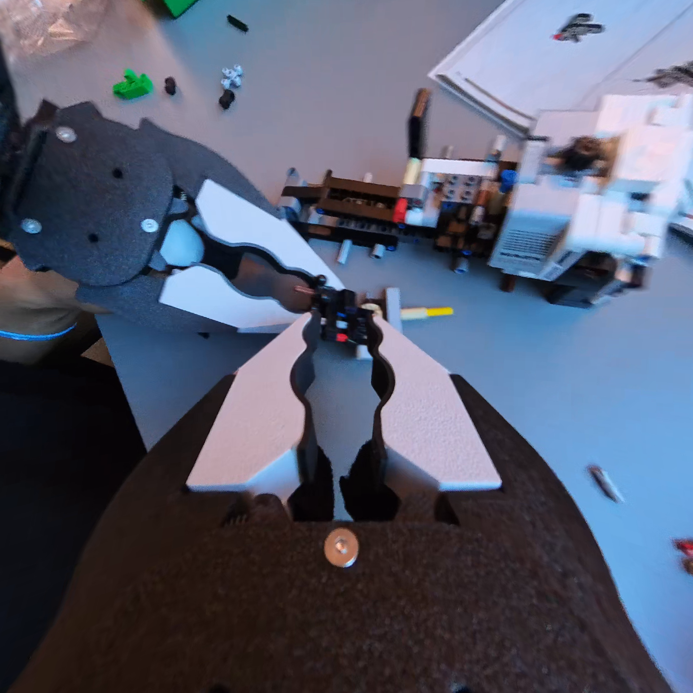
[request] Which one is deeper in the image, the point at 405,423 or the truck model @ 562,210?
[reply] The truck model @ 562,210.
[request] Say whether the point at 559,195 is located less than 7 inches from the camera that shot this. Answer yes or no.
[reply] Yes.
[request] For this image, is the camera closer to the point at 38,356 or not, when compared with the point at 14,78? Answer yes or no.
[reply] Yes.
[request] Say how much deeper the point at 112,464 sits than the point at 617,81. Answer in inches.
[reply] Approximately 2.2 inches.
